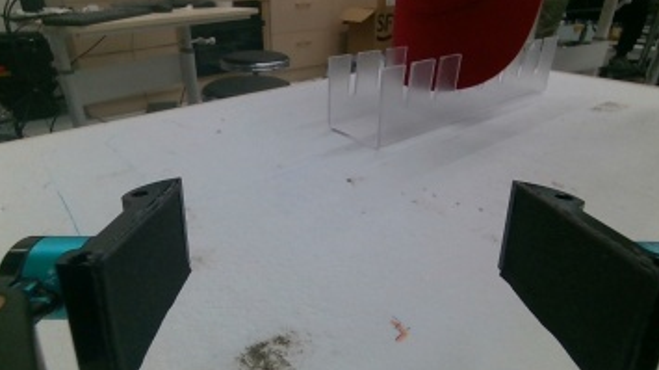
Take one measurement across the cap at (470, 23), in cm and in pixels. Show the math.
Physical size ≈ 12.4 cm
Endpoints: (394, 23), (533, 23)
Size in the image = 533 - 394 = 139 px
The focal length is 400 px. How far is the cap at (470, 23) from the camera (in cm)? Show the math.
Distance = focal length * physical size / size in the image = 400 * 12.4 / 139 = 35.7 cm
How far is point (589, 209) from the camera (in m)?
0.255
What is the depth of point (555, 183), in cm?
28.7
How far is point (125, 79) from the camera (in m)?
1.899
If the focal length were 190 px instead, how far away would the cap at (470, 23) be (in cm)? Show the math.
Distance = focal length * physical size / size in the image = 190 * 12.4 / 139 = 16.9 cm
